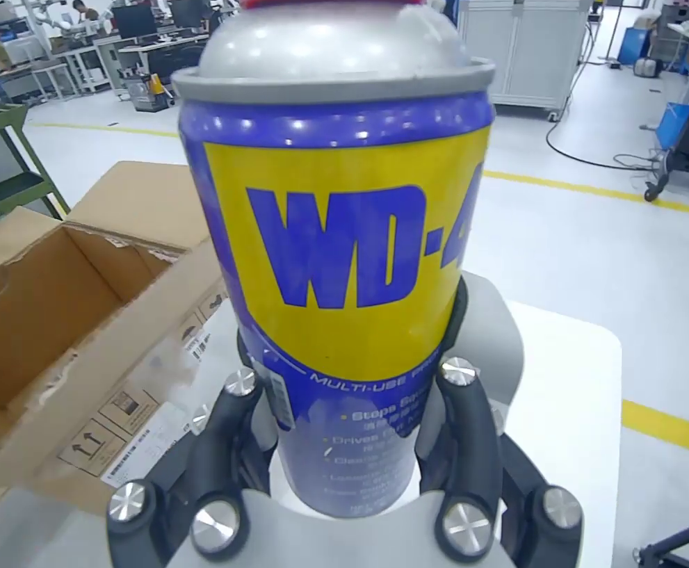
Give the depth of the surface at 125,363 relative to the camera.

Approx. 24.7 cm.

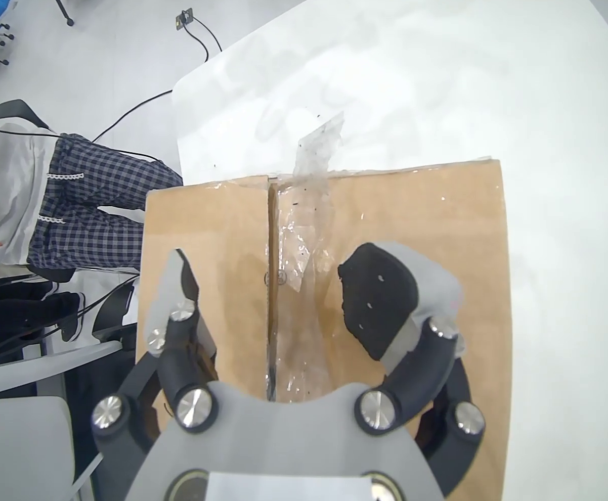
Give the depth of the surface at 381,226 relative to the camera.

Approx. 13.5 cm.

